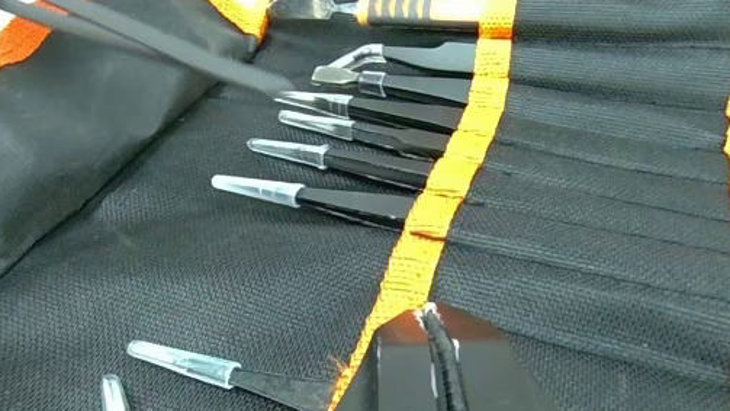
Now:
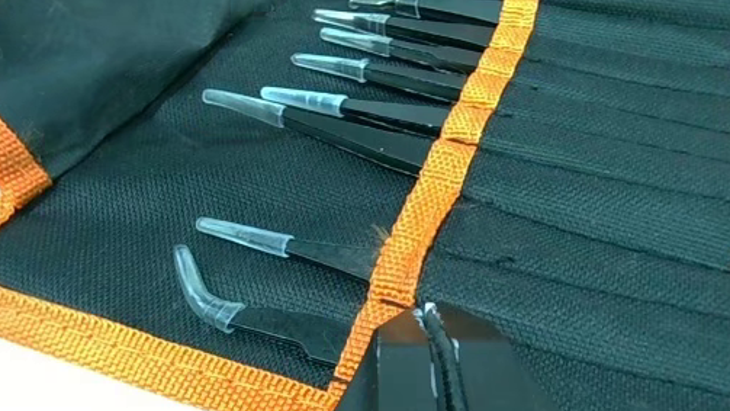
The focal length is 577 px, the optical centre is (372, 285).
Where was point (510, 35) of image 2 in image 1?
[480, 116]
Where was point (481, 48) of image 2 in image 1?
[449, 131]
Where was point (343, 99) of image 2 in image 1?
[299, 188]
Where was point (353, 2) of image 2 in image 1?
[315, 80]
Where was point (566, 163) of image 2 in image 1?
[546, 262]
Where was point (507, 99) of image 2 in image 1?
[477, 186]
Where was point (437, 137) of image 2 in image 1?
[401, 230]
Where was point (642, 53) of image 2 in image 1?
[620, 133]
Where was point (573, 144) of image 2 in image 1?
[553, 239]
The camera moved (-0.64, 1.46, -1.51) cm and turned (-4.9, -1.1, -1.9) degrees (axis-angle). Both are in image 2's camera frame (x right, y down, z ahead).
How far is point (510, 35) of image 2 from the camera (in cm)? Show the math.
In image 1: (480, 116)
Lens distortion: small
Without the rotation = (480, 116) rotated by (4.9, 1.1, 1.9) degrees = (501, 64)
Disparity in y = 64 − 35 = 29 px
Pixels from centre = 64 − 285 = -221 px
Depth = (focal length × move down − pixels from centre × move ahead) / disparity = (577 × 1.46 − (-221) × (-1.51)) / 29 = (842.42 − 333.71) / 29 = 508.71 / 29 = 17.5 cm
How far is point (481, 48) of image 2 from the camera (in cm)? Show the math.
In image 1: (449, 131)
Lens distortion: small
Without the rotation = (449, 131) rotated by (4.9, 1.1, 1.9) degrees = (469, 79)
Disparity in y = 79 − 48 = 31 px
Pixels from centre = 79 − 285 = -206 px
Depth = (focal length × move down − pixels from centre × move ahead) / disparity = (577 × 1.46 − (-206) × (-1.51)) / 31 = (842.42 − 311.06) / 31 = 531.36 / 31 = 17.1 cm
